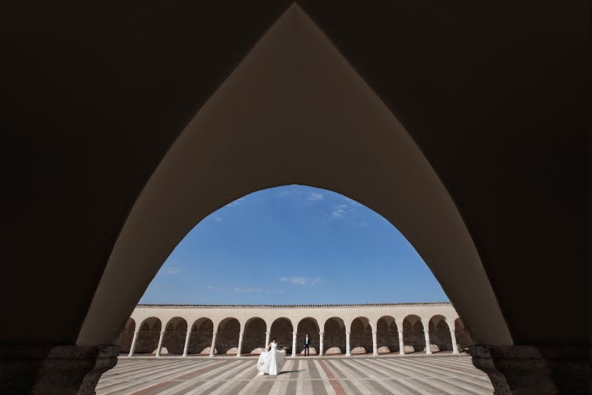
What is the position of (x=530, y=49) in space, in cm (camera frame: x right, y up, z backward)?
(162, 103, -195)

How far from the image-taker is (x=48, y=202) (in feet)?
7.60

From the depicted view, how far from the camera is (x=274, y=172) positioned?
3.84 m

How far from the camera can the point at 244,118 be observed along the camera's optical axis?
283 cm

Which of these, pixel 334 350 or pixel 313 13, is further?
pixel 334 350

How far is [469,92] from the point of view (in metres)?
2.14

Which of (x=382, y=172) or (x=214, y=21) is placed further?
(x=382, y=172)

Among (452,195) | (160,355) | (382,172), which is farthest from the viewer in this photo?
(160,355)

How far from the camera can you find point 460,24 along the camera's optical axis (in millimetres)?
1909

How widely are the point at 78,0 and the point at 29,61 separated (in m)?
0.62

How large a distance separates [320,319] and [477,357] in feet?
81.3

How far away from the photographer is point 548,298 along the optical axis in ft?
7.32

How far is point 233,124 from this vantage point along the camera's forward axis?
9.28 feet

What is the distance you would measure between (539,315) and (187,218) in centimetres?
359

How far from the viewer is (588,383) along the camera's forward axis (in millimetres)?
1948

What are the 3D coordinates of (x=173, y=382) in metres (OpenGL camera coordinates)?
(-5.01, -7.53, -11.48)

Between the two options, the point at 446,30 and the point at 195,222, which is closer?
the point at 446,30

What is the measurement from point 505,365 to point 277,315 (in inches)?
997

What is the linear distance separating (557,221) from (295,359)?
2377cm

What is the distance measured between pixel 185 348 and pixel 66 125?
28.1 m

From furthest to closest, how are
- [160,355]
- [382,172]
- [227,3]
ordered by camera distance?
[160,355]
[382,172]
[227,3]

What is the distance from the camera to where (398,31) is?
6.48 ft

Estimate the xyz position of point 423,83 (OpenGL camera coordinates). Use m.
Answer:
(0.98, 0.88, -2.16)
